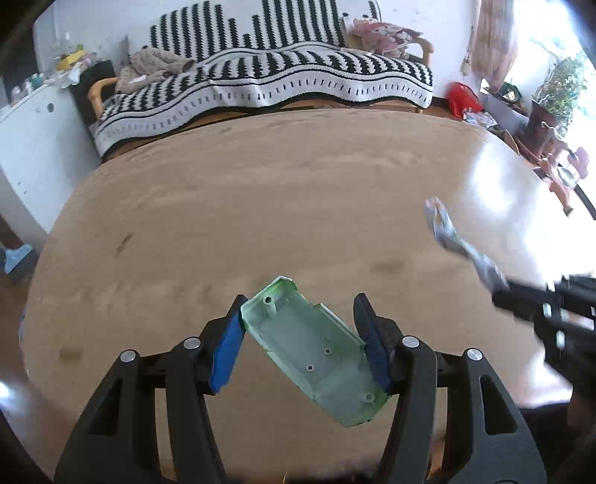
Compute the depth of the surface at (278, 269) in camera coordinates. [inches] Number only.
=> 8.5
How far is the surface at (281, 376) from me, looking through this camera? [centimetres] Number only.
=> 15.9
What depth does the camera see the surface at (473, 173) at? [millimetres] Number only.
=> 307
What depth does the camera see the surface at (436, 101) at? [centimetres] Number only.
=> 158.6
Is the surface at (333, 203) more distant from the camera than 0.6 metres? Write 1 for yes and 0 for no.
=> 0
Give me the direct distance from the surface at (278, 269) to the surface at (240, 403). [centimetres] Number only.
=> 12.8
